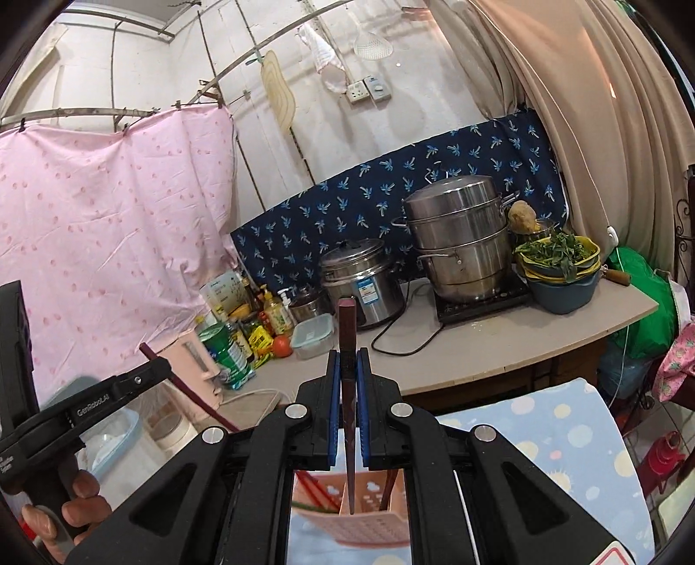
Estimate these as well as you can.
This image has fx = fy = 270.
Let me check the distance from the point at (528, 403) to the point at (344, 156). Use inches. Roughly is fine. roughly 43 inches
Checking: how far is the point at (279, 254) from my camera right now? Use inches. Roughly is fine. roughly 47 inches
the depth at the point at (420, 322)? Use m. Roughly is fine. roughly 0.80 metres
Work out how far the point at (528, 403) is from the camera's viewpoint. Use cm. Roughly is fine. roughly 39 centimetres
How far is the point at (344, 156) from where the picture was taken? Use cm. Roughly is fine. roughly 105 centimetres
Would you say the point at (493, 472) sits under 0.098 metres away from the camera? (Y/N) Y
